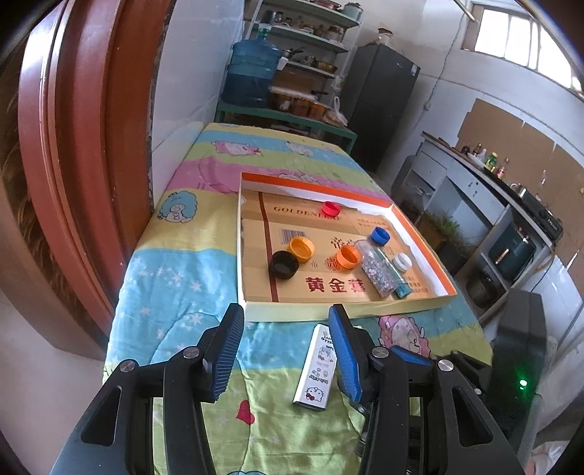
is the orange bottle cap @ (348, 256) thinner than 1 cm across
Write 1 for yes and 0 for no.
0
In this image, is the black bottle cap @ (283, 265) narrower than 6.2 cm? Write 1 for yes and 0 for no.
1
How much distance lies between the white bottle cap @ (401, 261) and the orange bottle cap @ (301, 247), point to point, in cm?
16.8 cm
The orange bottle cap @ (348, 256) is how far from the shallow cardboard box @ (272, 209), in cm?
12.6 cm
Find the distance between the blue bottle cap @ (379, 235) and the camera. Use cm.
34.9 cm
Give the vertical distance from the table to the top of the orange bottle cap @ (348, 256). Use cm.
1.5 cm
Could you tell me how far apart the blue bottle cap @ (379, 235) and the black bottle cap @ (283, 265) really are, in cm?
19.6 cm
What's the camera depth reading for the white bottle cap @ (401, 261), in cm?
31.7 cm
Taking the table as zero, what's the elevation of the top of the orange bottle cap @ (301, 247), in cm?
1.7 cm
